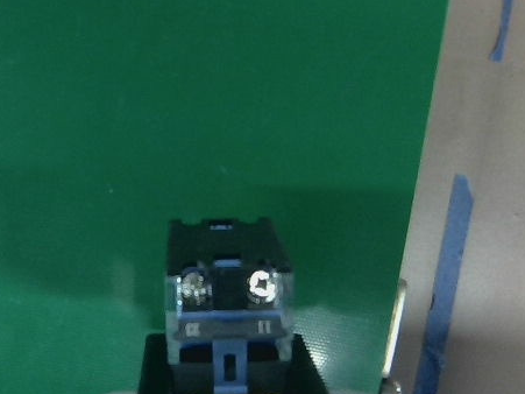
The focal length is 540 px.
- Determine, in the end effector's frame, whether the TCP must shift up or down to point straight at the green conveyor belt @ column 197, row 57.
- In the end effector's frame, the vertical direction toward the green conveyor belt @ column 197, row 57 is up.
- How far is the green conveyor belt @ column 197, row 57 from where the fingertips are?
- The fingertips are 10.4 centimetres from the green conveyor belt @ column 197, row 57.
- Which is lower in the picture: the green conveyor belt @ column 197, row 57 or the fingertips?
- The fingertips are lower in the picture.
